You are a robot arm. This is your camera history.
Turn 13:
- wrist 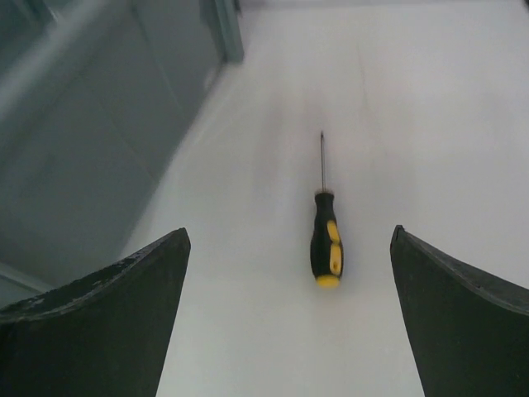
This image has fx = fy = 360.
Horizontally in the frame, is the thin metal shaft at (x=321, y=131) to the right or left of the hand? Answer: right
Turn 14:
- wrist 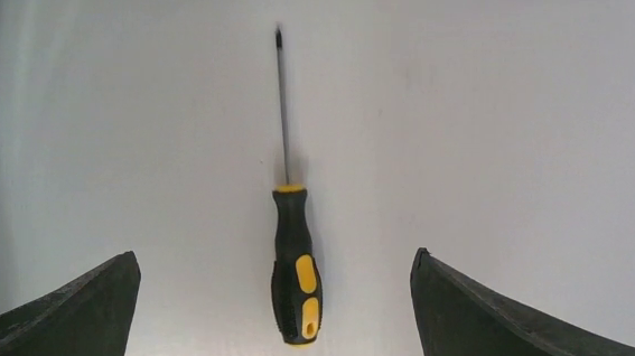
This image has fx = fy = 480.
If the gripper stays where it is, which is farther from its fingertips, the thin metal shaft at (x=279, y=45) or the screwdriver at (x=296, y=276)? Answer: thin metal shaft
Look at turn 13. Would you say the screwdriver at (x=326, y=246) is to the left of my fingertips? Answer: No.
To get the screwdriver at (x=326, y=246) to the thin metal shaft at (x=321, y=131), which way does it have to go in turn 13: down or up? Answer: up
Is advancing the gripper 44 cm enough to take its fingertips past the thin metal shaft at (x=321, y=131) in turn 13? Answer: Yes.
